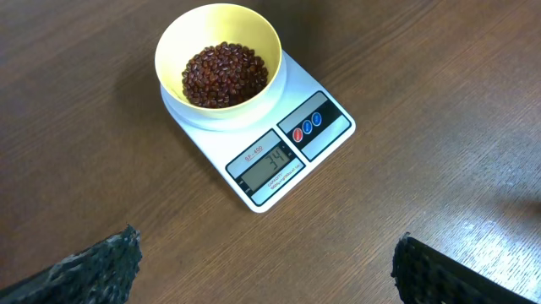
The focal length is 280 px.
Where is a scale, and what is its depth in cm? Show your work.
Pixel: (271, 144)
Opposite edges: (206, 156), (305, 70)
Apparent size = √((305 - 206)² + (156 - 70)²) = 131 px
Physical size ≈ 15.2 cm
Depth = focal length · physical size / apparent size = 280 · 15.2 / 131 = 32.5 cm
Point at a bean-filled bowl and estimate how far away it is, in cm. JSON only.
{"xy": [218, 51], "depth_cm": 30.2}
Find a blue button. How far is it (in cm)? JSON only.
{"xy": [316, 116], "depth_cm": 30.9}
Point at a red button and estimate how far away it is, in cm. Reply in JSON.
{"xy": [297, 132], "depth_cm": 30.3}
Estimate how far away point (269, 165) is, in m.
0.292
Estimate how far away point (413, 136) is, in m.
0.323
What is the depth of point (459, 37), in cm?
37.0
